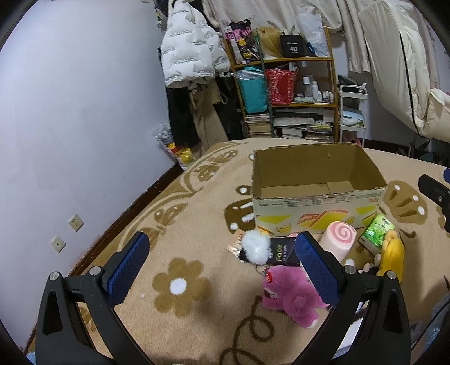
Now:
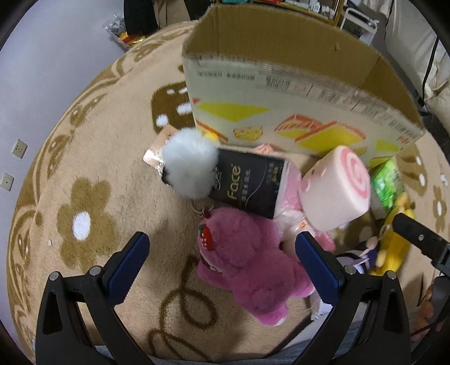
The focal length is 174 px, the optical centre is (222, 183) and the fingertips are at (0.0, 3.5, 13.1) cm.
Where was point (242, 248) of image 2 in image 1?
[287, 280]
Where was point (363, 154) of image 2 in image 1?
[354, 220]
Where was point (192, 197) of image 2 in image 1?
[258, 264]
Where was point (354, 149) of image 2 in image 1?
[345, 220]
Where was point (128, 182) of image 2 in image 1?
[216, 261]
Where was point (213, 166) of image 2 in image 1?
[268, 247]
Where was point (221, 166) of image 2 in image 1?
[272, 247]
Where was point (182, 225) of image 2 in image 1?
[252, 280]
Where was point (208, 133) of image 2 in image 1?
[263, 231]
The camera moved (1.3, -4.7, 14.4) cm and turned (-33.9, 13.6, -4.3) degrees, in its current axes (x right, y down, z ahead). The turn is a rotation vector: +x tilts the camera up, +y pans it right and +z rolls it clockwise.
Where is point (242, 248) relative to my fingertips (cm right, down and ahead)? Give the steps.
Match in image 1: (287, 280)
Lens distortion: too large to triangulate
Estimated depth ~ 11.0 cm
Right of the camera ~ 1.4 cm
Down from the camera ~ 4.3 cm
From the fingertips = (right, down, depth) - fingertips = (1.4, 4.3, 11.0) - (0.0, 3.5, 13.1) = (1.4, 0.8, -2.1) cm
Would closing now pinch that exact spot? yes
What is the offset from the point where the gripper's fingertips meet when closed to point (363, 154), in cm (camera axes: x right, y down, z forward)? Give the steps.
Match in image 1: (354, 220)
Lens distortion: large, but it has little effect on this depth
Corrected for the turn = (354, 220) rotated by (33.9, -13.6, 4.3) degrees = (302, 123)
Disparity in x = 302 - 363 = -61 px
Pixels from centre = 302 - 222 = 80 px
Depth = (focal length * move right - pixels from centre * move ahead) / disparity = (174 * 1.3 - 80 * 14.4) / (-61) = (226.2 - 1152) / (-61) = -925.8 / (-61) = 15.2 cm
Right of the camera ~ 16.6 cm
Down from the camera ~ -3.4 cm
From the fingertips = (right, down, depth) - fingertips = (16.6, -3.4, 15.2) - (0.0, 3.5, 13.1) = (16.6, -6.9, 2.1) cm
Would closing now pinch that exact spot? no
